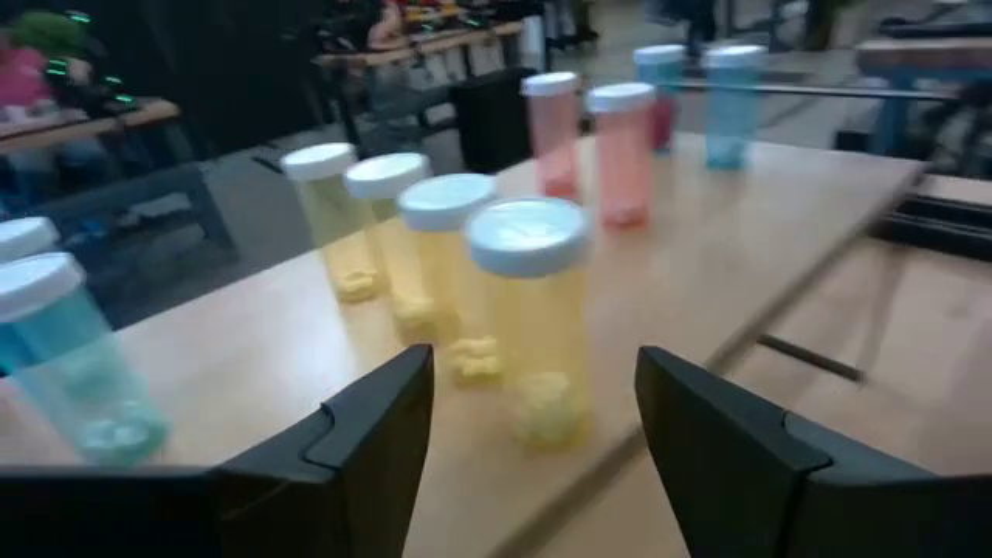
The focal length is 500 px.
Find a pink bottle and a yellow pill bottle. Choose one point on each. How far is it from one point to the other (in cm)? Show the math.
Pink bottle: at (549, 90), depth: about 25.6 cm
Yellow pill bottle: at (529, 231), depth: about 10.6 cm
Difference in the image plane: about 8.9 cm
Depth difference = 25.6 - 10.6 = 15.0 cm
Distance = sqrt(difference in the image plane^2 + depth difference^2) = sqrt(8.9^2 + 15.0^2) = 17.4 cm
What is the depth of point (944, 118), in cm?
169.5
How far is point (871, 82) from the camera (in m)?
1.247
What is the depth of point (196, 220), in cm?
261.0
